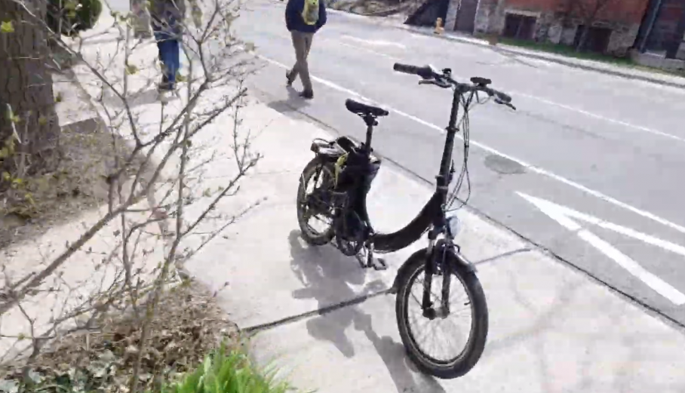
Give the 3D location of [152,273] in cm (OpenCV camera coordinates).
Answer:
(-92, 37, 247)

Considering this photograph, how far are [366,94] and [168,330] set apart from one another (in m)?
7.20

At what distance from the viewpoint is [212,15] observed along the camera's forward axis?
7.02 feet

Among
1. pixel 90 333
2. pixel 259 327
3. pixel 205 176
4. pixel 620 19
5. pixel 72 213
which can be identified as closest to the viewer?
pixel 90 333

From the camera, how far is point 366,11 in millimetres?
30326

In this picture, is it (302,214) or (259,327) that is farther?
(302,214)

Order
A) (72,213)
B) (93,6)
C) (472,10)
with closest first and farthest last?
1. (72,213)
2. (93,6)
3. (472,10)

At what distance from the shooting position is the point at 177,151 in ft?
17.7

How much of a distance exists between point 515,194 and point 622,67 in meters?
16.3

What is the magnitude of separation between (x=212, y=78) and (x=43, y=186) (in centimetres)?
80

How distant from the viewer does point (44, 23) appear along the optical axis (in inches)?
79.3

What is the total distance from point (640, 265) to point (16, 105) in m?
5.17

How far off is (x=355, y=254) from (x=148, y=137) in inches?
131

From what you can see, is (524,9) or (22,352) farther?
(524,9)

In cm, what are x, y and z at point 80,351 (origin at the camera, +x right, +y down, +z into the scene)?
(-128, 75, 252)

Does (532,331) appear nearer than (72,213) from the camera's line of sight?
Yes

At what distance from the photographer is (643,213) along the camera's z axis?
5.35 meters

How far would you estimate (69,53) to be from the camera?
211 cm

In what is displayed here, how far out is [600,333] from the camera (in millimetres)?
3368

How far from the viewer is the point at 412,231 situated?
126 inches

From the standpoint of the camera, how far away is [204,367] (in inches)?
90.3

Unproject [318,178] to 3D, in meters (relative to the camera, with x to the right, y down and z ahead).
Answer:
(-0.19, -0.15, 4.00)

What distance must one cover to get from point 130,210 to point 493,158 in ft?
17.6
